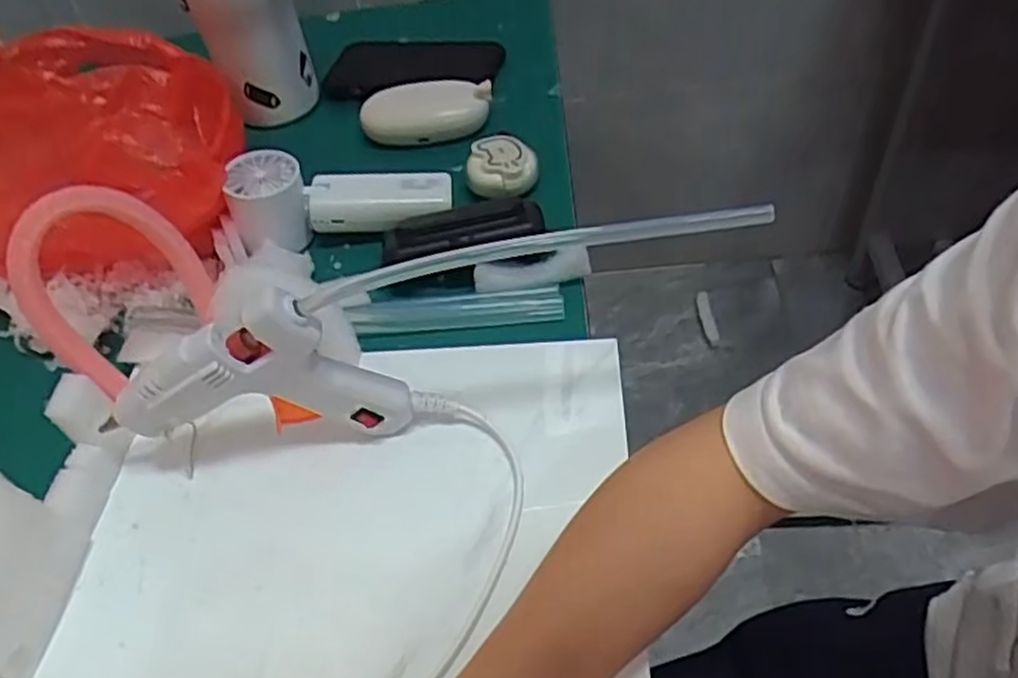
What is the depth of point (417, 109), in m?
0.577
